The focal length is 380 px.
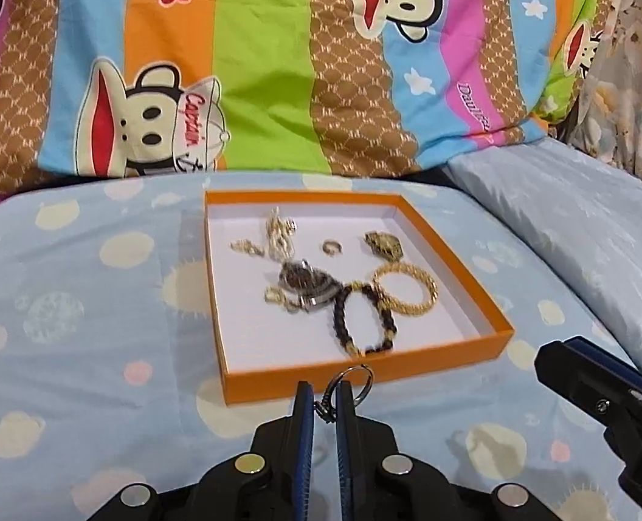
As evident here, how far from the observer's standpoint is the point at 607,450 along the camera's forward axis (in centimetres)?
19.7

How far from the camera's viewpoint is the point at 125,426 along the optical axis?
6.81 inches

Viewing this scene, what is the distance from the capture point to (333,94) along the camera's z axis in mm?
530

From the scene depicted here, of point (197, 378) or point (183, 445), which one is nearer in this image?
point (183, 445)

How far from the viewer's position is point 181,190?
383 millimetres

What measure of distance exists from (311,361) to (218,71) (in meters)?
0.43

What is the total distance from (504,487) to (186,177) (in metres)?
0.42

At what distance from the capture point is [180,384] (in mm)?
204

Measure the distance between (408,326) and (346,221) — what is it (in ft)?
0.49

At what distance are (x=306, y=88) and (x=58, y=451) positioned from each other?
0.53m

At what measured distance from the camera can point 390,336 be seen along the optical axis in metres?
0.26

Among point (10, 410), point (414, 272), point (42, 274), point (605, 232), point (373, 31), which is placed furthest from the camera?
point (373, 31)

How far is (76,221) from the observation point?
31.0 centimetres

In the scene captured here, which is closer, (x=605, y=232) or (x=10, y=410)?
(x=10, y=410)

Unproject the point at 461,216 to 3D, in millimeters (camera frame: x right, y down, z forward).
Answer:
(181, -59, 460)

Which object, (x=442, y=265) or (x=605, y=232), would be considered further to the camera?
(x=605, y=232)

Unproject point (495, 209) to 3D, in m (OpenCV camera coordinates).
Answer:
(0.242, -0.076, 0.480)

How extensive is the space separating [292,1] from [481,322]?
0.53 metres

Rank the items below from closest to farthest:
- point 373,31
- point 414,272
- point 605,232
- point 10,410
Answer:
point 10,410 < point 414,272 < point 605,232 < point 373,31

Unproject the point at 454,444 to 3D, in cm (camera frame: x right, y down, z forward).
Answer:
(8.2, 11.1, 19.9)

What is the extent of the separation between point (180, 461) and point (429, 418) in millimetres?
150

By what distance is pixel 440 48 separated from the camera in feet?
2.03

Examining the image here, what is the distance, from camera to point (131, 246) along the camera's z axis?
29.7 centimetres
